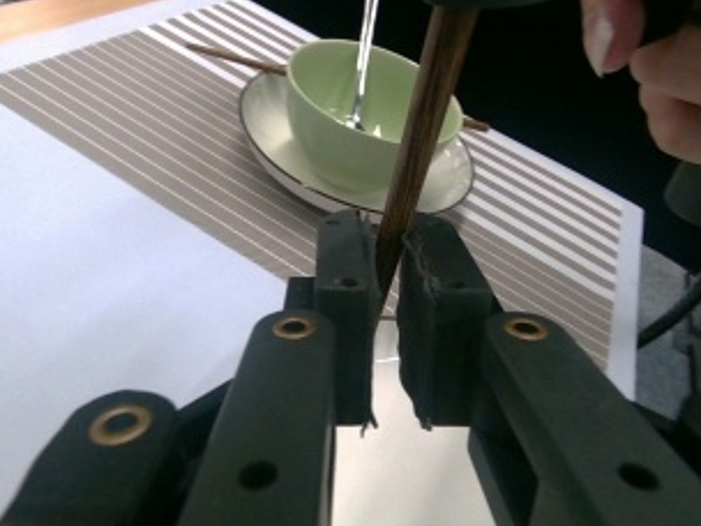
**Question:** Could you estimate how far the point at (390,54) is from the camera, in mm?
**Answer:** approximately 370 millimeters

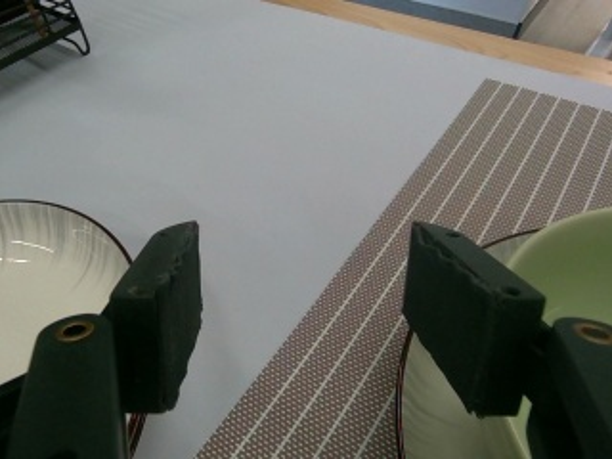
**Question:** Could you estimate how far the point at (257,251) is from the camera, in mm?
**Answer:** approximately 223 millimeters

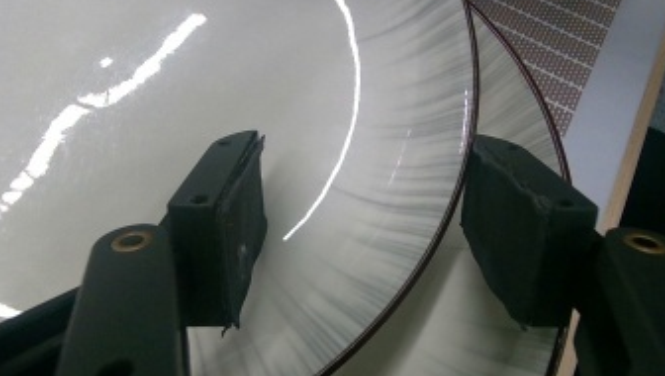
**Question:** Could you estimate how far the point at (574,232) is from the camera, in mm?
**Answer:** approximately 73 millimeters

